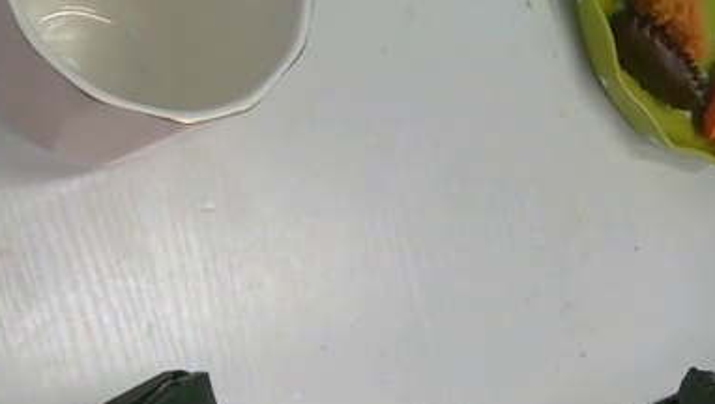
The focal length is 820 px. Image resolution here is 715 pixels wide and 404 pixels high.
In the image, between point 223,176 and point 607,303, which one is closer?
point 223,176

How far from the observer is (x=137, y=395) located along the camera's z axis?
0.419 feet

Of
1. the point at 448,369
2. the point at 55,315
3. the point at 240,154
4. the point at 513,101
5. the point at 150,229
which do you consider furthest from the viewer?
the point at 513,101

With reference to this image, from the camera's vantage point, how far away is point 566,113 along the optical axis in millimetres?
442

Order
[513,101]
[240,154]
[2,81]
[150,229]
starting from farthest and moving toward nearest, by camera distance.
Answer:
[513,101] → [240,154] → [150,229] → [2,81]

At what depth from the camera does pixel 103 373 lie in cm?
31.1

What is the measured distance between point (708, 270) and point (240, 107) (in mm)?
366

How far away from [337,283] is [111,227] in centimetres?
9.8

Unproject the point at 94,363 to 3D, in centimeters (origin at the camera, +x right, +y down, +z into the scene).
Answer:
(-9.7, 6.1, 31.0)

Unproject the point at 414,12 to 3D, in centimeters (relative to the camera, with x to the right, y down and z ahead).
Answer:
(2.8, -9.0, 40.1)

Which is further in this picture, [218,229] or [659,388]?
[659,388]

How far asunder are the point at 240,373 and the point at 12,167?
0.114 metres

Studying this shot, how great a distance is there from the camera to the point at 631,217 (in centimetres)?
45.7

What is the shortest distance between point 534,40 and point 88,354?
0.272 m

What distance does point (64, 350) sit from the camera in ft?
1.004

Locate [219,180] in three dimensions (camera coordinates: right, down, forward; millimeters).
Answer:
(-55, -8, 343)

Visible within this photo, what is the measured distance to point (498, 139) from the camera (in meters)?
0.417

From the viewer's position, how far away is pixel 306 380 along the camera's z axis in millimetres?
350

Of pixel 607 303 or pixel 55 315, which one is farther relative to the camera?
pixel 607 303

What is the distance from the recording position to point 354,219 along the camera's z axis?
37.0 centimetres

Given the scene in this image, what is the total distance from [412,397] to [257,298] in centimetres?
8.9

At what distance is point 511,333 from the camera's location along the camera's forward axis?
0.406 metres

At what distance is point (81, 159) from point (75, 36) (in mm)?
52
